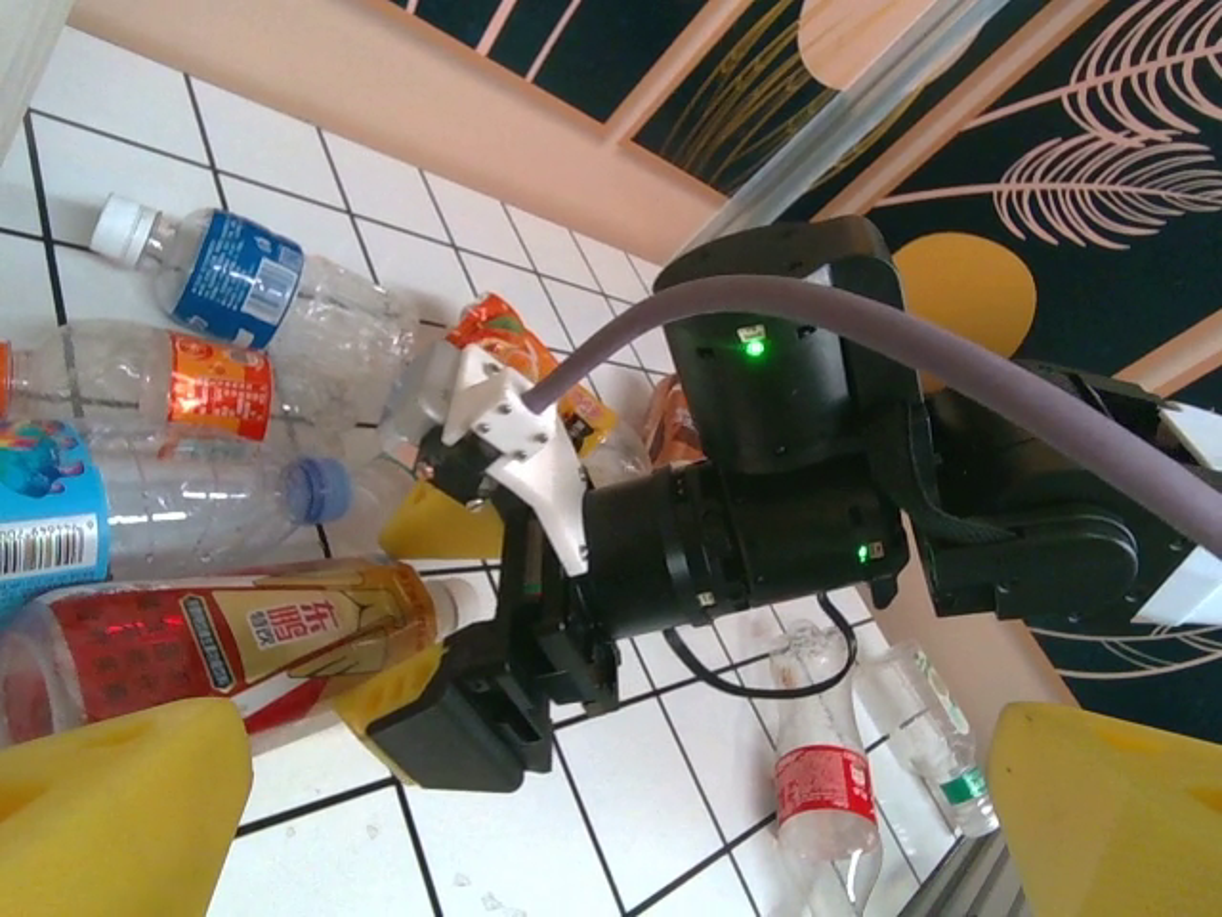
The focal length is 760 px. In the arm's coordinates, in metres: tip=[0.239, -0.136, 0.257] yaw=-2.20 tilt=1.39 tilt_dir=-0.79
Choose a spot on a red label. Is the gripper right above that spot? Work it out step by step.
Red label: pixel (821, 778)
Going straight down, the gripper lands: below the image
Error right in the image ≈ 0.345 m
Error up in the image ≈ 0.187 m
Image right, in the arm's axes = (cos(yaw), sin(yaw)) = (cos(-2.20), sin(-2.20)) = (-0.589, -0.808)
Image up, in the arm's axes = (-sin(yaw), cos(yaw)) = (0.808, -0.589)
Move = error right · image right + error up · image up = 0.345 · (-0.589, -0.808) + 0.187 · (0.808, -0.589) = (-0.052, -0.389) m
Target = tip + move = (0.239, -0.136) + (-0.052, -0.389) = (0.187, -0.525) m
Length of the move = √((-0.052)² + (-0.389)²) = 0.392 m
Lined up (within 0.02 m)? 0.392 ≥ 0.02, so no
